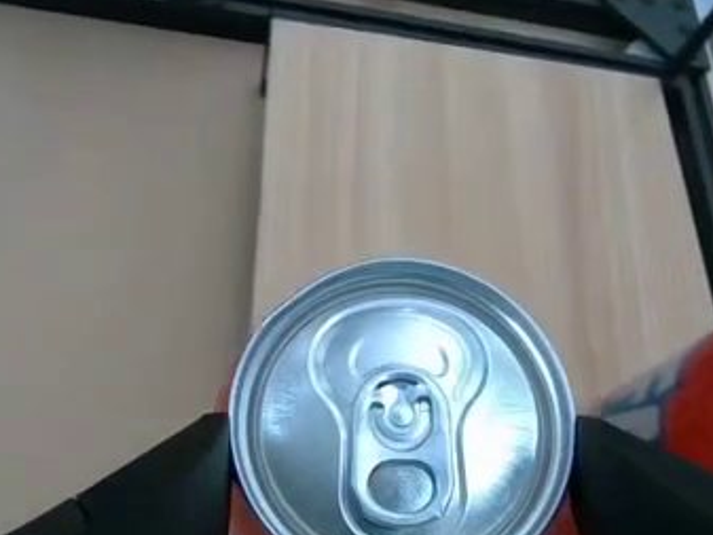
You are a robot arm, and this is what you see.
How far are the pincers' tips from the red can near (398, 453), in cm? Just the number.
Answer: 0.9
